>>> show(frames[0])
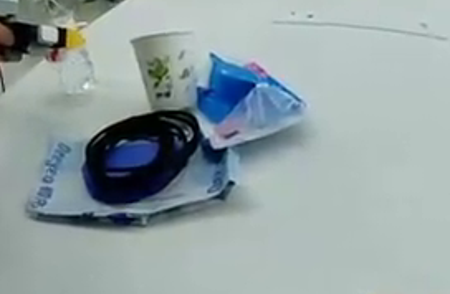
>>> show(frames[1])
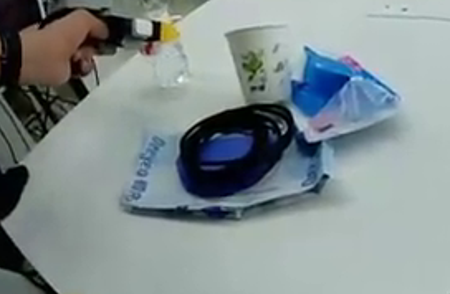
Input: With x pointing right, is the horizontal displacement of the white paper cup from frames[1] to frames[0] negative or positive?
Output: Negative.
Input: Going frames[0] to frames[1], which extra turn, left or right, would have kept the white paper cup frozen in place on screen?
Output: Right.
